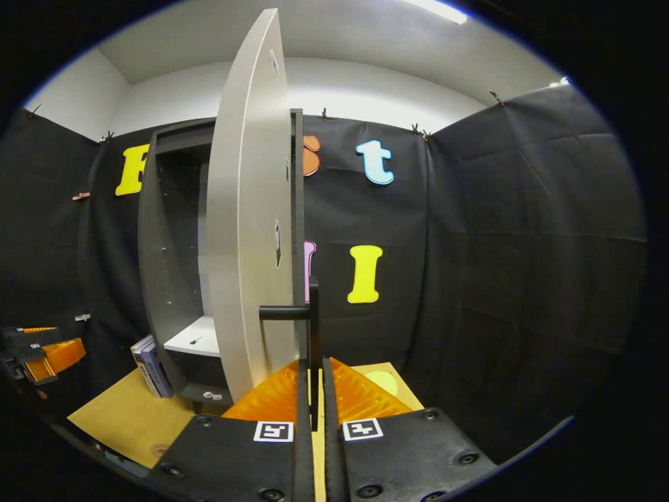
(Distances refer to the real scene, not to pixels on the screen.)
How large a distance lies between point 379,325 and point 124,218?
137.4 centimetres

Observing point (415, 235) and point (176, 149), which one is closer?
point (176, 149)

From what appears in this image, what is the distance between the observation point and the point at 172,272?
1.627ft

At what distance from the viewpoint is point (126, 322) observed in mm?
672

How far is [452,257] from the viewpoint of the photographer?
990 mm

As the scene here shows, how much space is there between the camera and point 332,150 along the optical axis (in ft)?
3.391

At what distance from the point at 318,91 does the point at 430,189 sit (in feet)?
2.994

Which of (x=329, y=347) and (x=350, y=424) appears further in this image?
(x=329, y=347)

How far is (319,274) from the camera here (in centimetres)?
103.7

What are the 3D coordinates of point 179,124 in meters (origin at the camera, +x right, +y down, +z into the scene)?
(-0.753, -0.746, 0.792)

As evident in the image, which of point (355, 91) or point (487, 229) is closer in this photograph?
point (487, 229)

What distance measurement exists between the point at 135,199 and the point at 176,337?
753 mm

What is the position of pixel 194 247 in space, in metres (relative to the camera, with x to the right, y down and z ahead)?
(-0.425, -0.014, 0.608)

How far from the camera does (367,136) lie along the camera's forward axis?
108.5 cm

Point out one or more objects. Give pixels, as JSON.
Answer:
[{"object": "dark door handle", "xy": [313, 337]}]

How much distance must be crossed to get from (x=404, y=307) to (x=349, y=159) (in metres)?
0.891

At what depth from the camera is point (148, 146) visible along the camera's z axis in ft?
2.383

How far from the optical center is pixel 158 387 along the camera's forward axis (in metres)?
0.468
